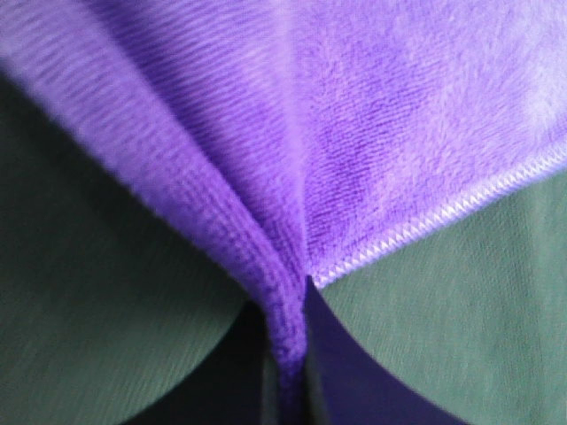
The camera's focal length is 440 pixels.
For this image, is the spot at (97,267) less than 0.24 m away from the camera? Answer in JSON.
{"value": true}

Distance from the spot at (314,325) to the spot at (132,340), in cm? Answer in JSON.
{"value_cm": 6.4}

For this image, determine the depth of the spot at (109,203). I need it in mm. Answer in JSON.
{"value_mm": 115}

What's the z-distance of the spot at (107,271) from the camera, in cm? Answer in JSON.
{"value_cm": 12.0}

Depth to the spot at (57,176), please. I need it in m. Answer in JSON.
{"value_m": 0.109}

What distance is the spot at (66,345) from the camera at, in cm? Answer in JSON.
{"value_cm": 12.0}

